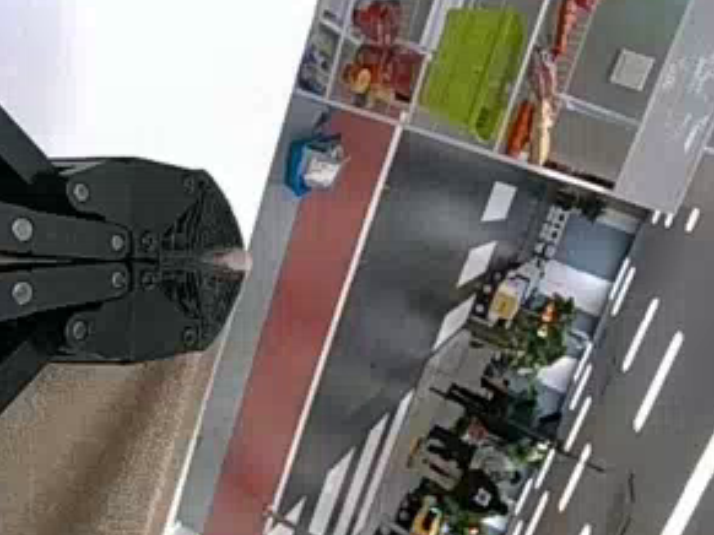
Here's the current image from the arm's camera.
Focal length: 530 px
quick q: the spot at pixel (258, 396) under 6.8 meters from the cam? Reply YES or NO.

YES

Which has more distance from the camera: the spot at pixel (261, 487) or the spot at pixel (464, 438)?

the spot at pixel (464, 438)

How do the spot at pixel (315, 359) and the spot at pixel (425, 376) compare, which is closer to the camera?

the spot at pixel (315, 359)

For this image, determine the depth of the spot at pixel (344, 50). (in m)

1.66 meters

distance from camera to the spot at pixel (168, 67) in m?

0.54 meters

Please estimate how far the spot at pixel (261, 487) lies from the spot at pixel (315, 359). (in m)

0.90 meters

